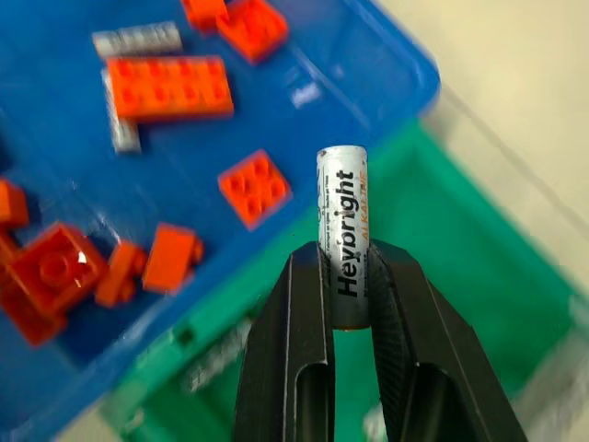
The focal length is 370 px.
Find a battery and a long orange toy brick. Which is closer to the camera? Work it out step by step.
Battery: at (342, 170), depth ≈ 9.4 cm
Long orange toy brick: at (185, 87), depth ≈ 20.0 cm
Comparison: 9.4 < 20.0
Closer: battery
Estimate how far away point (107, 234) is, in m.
0.191
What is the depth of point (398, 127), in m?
0.152
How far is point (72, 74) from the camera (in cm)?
20.4
